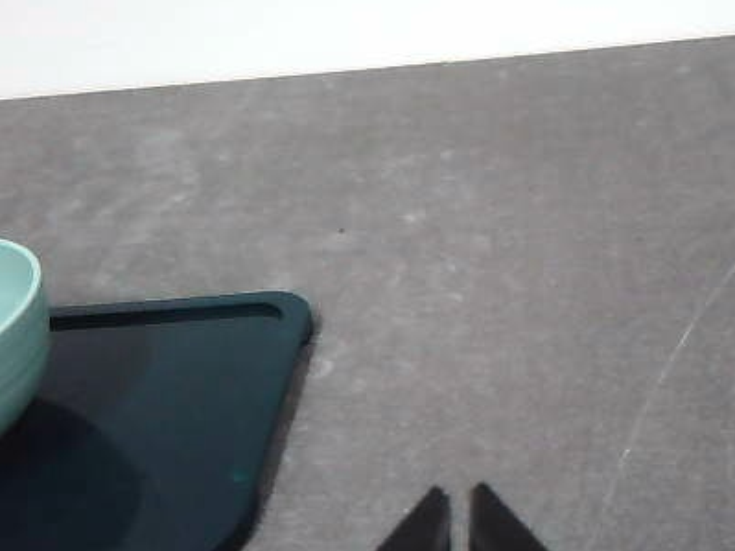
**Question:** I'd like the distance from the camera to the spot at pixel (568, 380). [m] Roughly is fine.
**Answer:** Roughly 0.32 m.

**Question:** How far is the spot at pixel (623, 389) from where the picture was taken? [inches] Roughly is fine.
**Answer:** Roughly 12 in.

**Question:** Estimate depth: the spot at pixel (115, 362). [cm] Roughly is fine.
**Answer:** Roughly 38 cm.

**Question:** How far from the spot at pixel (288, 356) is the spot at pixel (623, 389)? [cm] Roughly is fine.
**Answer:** Roughly 14 cm.

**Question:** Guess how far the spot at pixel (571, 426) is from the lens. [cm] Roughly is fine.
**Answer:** Roughly 30 cm.

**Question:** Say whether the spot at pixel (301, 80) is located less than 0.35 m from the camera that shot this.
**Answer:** No.

